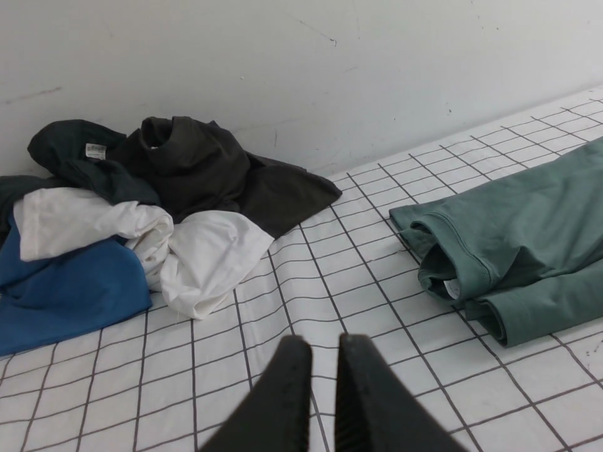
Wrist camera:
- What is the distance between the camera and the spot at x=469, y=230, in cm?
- Looks like 50.3 centimeters.
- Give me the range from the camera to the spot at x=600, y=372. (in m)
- Roughly 0.382 meters from the viewpoint.
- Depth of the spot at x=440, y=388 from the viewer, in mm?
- It's 406 millimeters away.
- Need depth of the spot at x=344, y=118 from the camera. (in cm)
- 80.8 centimeters from the camera.
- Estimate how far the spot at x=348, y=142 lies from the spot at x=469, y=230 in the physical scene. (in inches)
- Straight line: 14.1 inches.
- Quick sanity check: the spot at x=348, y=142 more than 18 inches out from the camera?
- Yes
